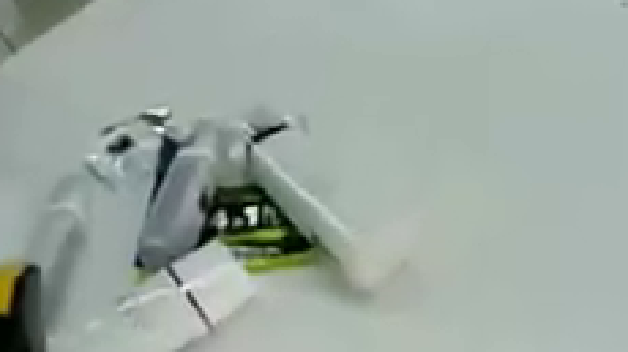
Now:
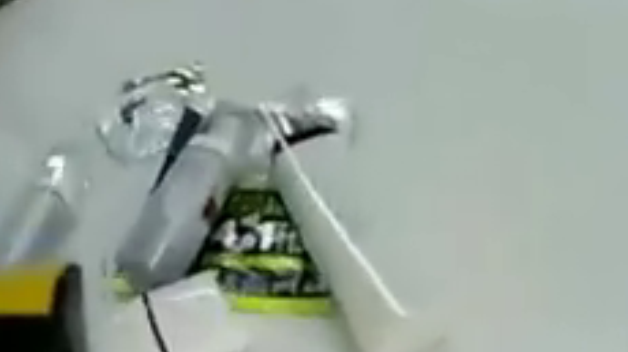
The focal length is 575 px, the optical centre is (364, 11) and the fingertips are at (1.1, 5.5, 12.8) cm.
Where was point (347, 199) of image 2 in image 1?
[315, 179]
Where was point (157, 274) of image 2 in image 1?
[171, 250]
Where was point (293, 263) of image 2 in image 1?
[278, 234]
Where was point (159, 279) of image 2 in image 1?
[175, 253]
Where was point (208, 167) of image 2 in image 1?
[198, 169]
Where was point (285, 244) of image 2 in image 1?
[269, 220]
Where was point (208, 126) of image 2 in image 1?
[191, 142]
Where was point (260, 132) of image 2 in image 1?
[235, 143]
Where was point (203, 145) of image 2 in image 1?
[190, 155]
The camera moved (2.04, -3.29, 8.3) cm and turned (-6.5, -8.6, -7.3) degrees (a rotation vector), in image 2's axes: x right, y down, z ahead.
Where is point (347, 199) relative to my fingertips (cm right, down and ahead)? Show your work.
Same point in image 1: (315, 179)
Lens distortion: small
Without the rotation = (315, 179) rotated by (6.5, 8.6, 7.3) degrees = (385, 108)
Disparity in y = 108 − 199 = -91 px
Pixels from centre = 108 − 11 = 97 px
Depth = (focal length × move down − pixels from centre × move ahead) ÷ disparity = (575 × (-3.29) − 97 × 8.3) ÷ (-91) = (-1891.75 − 805.1) ÷ (-91) = -2696.85 ÷ (-91) = 29.6 cm
Right of the camera ≈ -0.9 cm
Down from the camera ≈ 10.2 cm
Offset = (right, down, depth) − fingertips = (-0.9, 10.2, 29.6) − (1.1, 5.5, 12.8) = (-2.0, 4.7, 16.8) cm
If I closed now, would that point be between the fingertips? no
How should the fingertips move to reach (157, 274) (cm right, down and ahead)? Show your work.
Same point in image 1: (171, 250)
Lens distortion: large, but it has little effect on this depth
Without the rotation = (171, 250) rotated by (6.5, 8.6, 7.3) degrees = (246, 150)
Disparity in y = 150 − 274 = -124 px
Pixels from centre = 150 − 11 = 139 px
Depth = (focal length × move down − pixels from centre × move ahead) ÷ disparity = (575 × (-3.29) − 139 × 8.3) ÷ (-124) = (-1891.75 − 1153.7) ÷ (-124) = -3045.45 ÷ (-124) = 24.6 cm
Right of the camera ≈ -10.1 cm
Down from the camera ≈ 12.9 cm
Offset = (right, down, depth) − fingertips = (-10.1, 12.9, 24.6) − (1.1, 5.5, 12.8) = (-11.2, 7.4, 11.8) cm
If I closed now, would that point be between the fingertips? no
